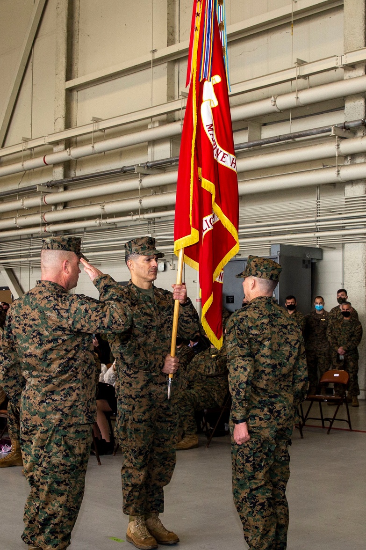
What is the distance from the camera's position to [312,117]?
11.0m

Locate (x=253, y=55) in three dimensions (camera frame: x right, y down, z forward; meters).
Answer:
(1.25, -3.89, 11.80)

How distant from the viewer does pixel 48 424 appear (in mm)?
3150

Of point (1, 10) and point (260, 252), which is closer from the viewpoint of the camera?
point (260, 252)

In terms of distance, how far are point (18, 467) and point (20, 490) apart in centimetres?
87

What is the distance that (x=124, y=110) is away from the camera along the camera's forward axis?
1393cm

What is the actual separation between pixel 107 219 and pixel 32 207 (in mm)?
2889

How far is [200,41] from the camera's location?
4.20 m

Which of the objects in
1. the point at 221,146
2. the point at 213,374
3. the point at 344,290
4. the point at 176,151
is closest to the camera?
the point at 221,146

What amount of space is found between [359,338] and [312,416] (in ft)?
5.16

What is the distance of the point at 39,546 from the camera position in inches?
125

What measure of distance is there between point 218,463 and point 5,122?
12952 millimetres

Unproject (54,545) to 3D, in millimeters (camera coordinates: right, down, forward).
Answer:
(-594, 1248, 3142)

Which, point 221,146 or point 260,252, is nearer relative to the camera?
point 221,146

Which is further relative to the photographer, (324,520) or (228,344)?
(324,520)

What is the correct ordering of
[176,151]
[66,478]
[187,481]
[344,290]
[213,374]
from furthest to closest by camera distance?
[176,151] → [344,290] → [213,374] → [187,481] → [66,478]

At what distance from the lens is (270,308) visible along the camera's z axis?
3.49 m

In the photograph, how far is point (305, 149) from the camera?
10058 millimetres

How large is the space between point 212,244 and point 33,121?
13.3m

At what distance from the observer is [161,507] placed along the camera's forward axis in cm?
394

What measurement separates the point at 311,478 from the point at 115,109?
1033cm

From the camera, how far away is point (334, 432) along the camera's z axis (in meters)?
7.70

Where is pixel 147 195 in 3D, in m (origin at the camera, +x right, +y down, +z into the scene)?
(-0.70, -1.54, 13.01)
